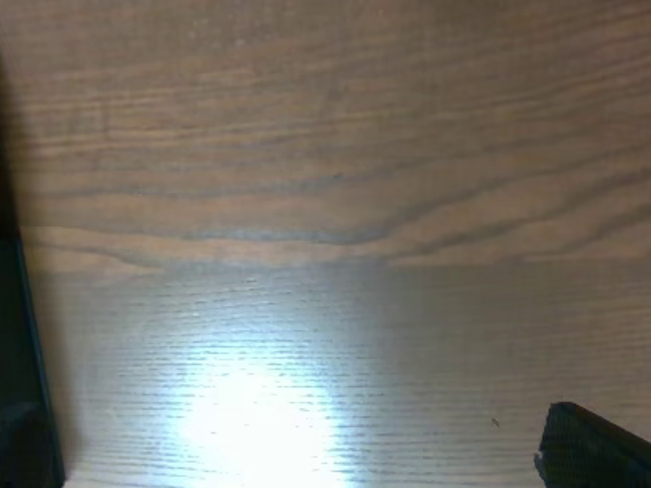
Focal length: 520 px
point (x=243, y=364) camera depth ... 33 cm.
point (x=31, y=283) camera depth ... 33 cm.
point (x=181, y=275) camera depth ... 32 cm.
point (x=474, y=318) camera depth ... 31 cm.
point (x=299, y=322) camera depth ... 32 cm.
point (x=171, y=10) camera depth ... 30 cm.
